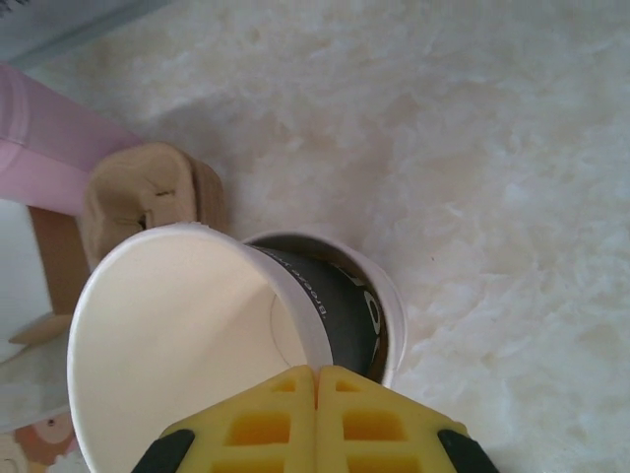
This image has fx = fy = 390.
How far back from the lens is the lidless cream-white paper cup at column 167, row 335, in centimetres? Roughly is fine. 15 cm
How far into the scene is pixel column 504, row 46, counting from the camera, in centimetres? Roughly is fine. 34 cm
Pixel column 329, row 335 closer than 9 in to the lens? yes
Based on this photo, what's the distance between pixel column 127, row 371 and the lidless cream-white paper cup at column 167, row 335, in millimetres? 19 mm
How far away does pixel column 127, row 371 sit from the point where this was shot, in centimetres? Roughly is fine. 13 cm
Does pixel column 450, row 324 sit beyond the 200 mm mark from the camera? yes
